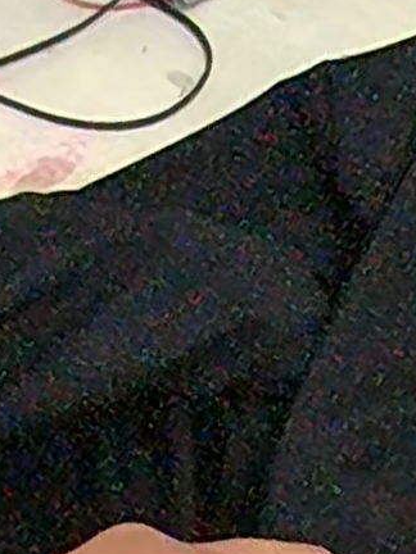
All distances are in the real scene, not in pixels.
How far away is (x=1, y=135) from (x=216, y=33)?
0.432ft

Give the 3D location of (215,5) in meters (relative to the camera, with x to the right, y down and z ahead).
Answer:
(0.003, -0.143, 0.511)

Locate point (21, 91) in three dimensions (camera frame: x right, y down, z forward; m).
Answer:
(-0.090, -0.089, 0.458)

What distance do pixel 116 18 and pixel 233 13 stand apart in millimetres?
64

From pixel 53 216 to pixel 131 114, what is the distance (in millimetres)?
99

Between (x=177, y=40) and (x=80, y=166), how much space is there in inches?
3.82

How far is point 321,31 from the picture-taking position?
19.92 inches

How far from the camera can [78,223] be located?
15.10 inches

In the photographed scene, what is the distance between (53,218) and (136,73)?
0.122 meters

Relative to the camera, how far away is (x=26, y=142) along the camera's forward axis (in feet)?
1.431

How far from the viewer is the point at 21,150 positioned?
17.02 inches

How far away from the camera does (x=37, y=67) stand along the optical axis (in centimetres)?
46.5

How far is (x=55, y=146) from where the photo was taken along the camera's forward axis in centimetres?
43.9

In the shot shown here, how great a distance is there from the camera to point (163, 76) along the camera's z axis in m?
0.476

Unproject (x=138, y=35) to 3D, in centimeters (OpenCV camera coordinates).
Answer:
(-3.5, -12.1, 48.2)

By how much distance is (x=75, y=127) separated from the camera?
44.8cm

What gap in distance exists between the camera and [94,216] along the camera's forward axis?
386mm
